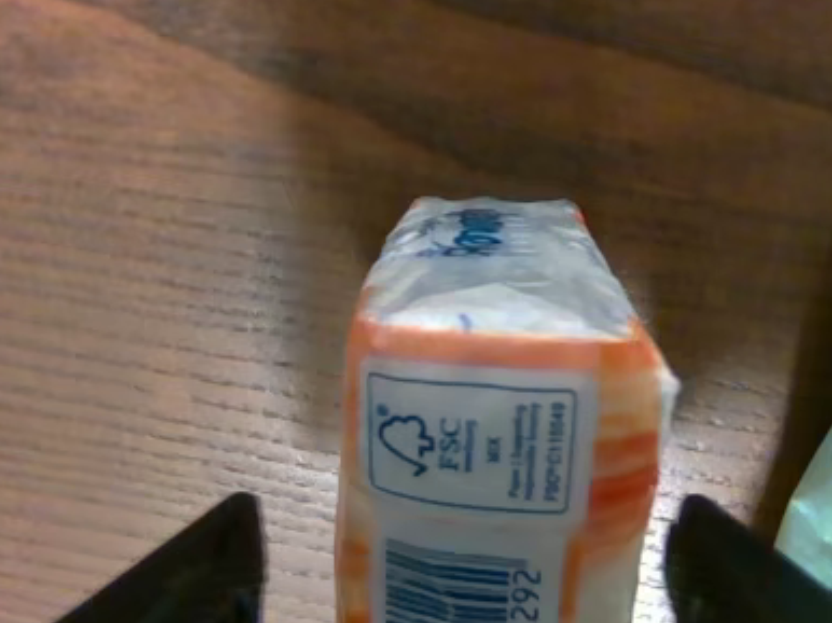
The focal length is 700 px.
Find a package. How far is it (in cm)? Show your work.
Pixel: (509, 384)
Edges: (346, 432), (658, 449)
Size in pixels = sqrt((658 - 346)^2 + (449 - 432)^2) = 312 px
Physical size: about 3.1 cm
Distance = focal length * physical size / size in pixels = 700 * 3.1 / 312 = 7.0 cm
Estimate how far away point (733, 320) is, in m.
0.10
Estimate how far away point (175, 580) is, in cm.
6.9
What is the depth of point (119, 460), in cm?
12.1
